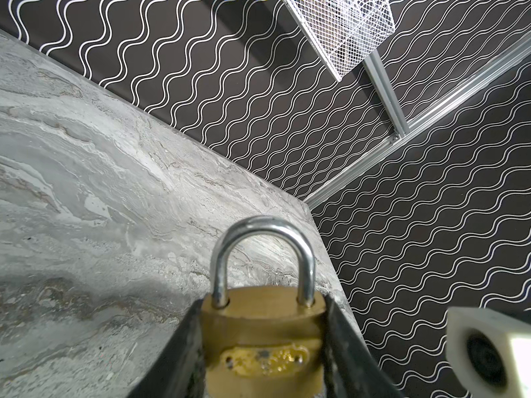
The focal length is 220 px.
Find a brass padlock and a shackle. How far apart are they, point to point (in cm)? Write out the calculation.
Brass padlock: pixel (262, 324), depth ≈ 7.4 cm
Shackle: pixel (260, 224), depth ≈ 7.7 cm
Difference in the image plane ≈ 3.1 cm
Depth difference = 7.7 - 7.4 = 0.3 cm
Distance = √(difference in the image plane² + depth difference²) = √(3.1² + 0.3²) = 3.1 cm
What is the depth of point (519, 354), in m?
0.085
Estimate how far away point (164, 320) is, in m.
0.260
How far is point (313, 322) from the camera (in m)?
0.077
